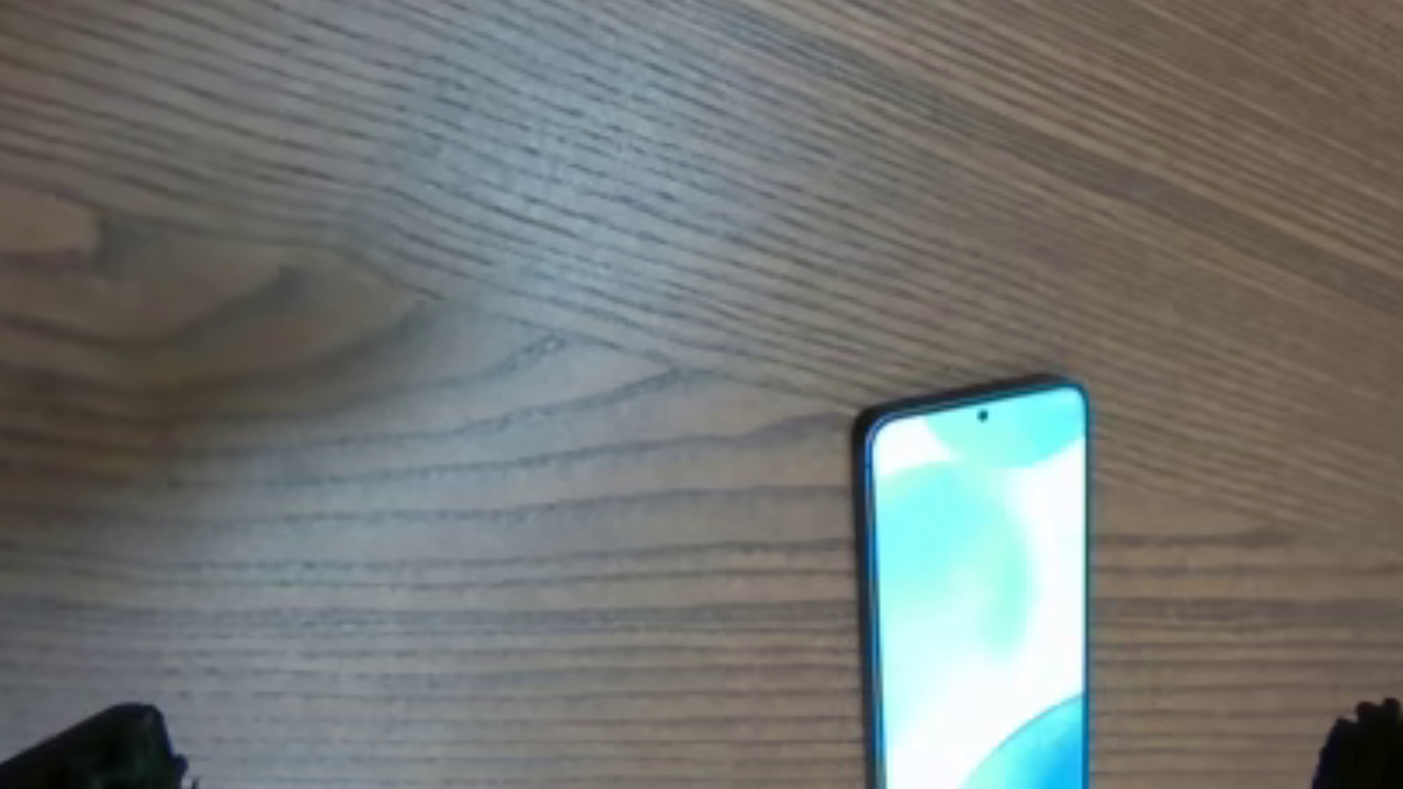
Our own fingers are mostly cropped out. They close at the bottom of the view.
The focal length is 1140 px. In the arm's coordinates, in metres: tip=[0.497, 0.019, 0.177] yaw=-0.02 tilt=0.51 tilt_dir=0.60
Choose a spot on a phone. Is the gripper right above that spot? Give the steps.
Phone: at (971, 455)
Where the gripper would land: (391, 394)
Error right in the image ≈ 0.154 m
Error up in the image ≈ -0.026 m
Image right, in the arm's axes = (cos(yaw), sin(yaw)) = (cos(-0.02), sin(-0.02)) = (1.000, -0.020)
Image up, in the arm's axes = (-sin(yaw), cos(yaw)) = (0.020, 1.000)
Move = error right × image right + error up × image up = 0.154 × (1.000, -0.020) + (-0.026) × (0.020, 1.000) = (0.153, -0.029) m
Goal = tip + move = (0.497, 0.019) + (0.153, -0.029) = (0.650, -0.010) m
Length of the move = √(0.153² + (-0.029)²) = 0.156 m
Lined up (within 0.02 m)? 0.156 ≥ 0.02, so no
